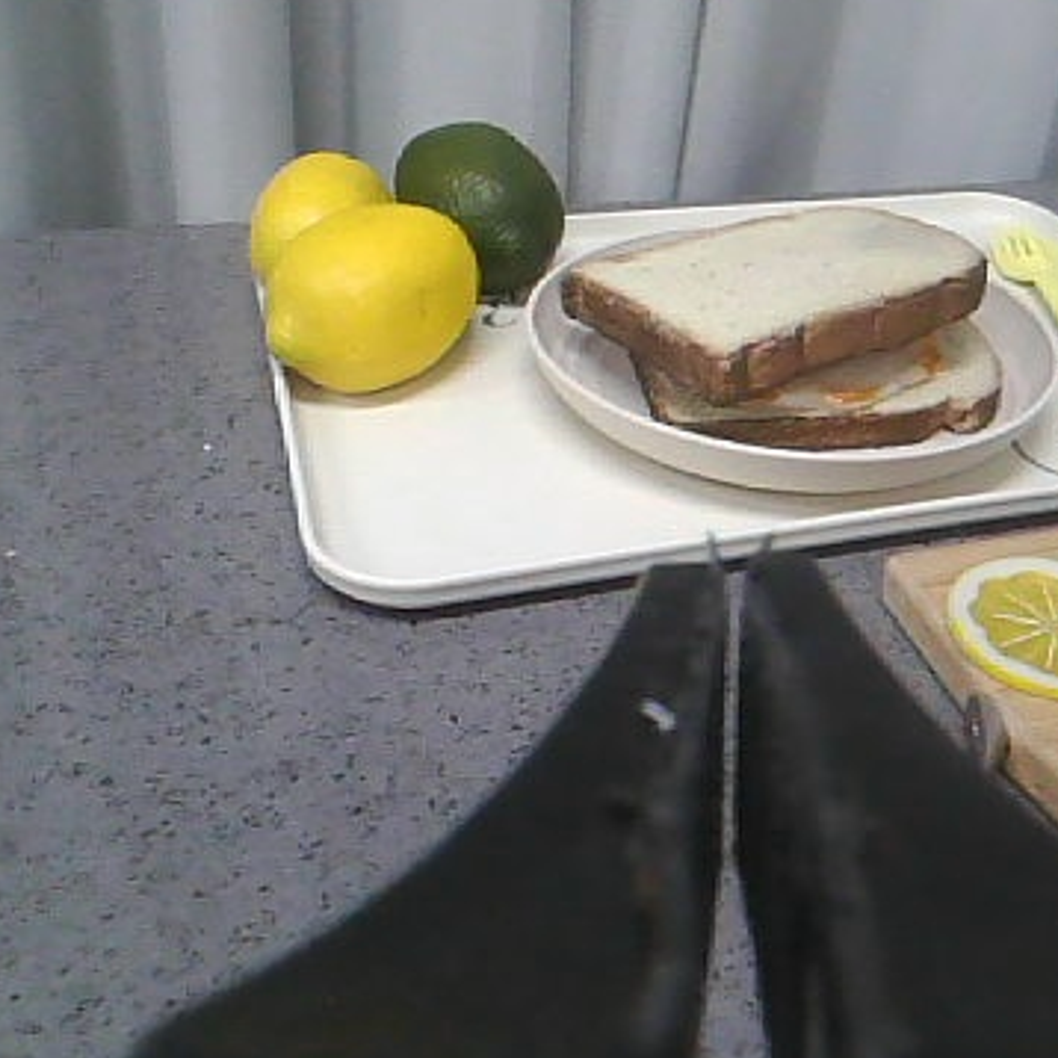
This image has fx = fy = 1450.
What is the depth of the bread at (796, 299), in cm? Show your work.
Physical size ≈ 13.8 cm
Edge pixels: (609, 339), (982, 260)
Size in the image = √((982 - 609)² + (339 - 260)²) = 381 px
Depth = focal length × physical size / size in the image = 1450 × 13.8 / 381 = 52.5 cm
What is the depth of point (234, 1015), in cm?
6.0
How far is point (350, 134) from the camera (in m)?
0.70
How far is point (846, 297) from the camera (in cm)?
49.5
